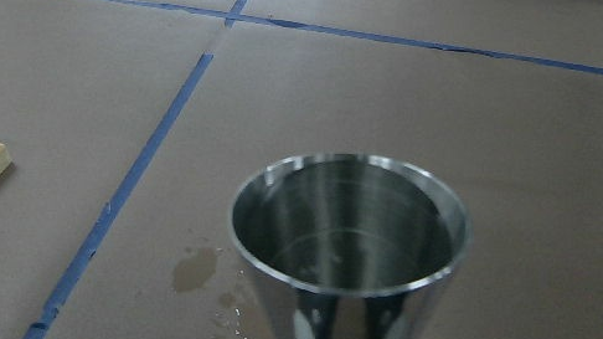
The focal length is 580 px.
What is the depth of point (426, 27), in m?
0.579
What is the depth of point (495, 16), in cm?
60.4
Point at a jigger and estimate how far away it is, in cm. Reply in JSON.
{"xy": [351, 241], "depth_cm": 13.0}
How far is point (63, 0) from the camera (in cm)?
59.1
